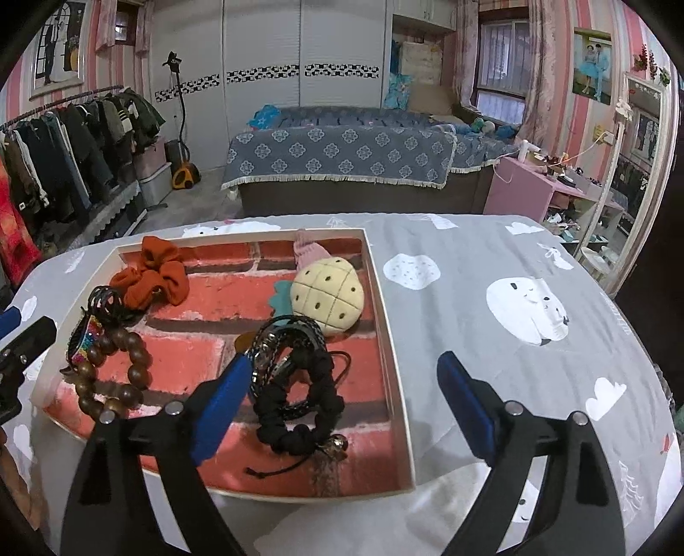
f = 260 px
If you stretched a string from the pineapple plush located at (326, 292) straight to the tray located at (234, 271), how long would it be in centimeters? 13.2 centimeters.
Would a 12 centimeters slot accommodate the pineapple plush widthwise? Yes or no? Yes.
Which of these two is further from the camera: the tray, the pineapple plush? The tray.
